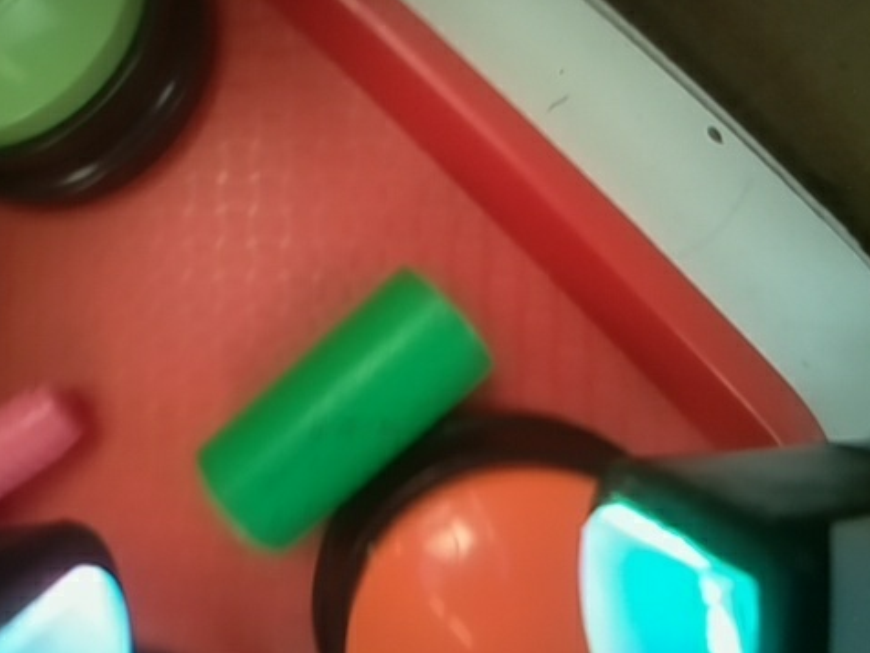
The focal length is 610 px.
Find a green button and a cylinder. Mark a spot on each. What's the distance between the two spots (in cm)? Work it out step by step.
Green button: at (0, 17), depth ~ 12.2 cm
Cylinder: at (342, 405), depth ~ 11.8 cm
Difference across the image ~ 11.0 cm
Depth difference = 12.2 - 11.8 = 0.4 cm
Total distance = sqrt(difference across the image**2 + depth difference**2) = sqrt(11.0**2 + 0.4**2) = 11.0 cm
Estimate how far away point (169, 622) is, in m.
0.147
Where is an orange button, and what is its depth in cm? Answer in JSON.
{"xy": [477, 624], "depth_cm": 11.0}
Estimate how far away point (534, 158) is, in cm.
12.8
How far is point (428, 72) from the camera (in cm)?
13.1
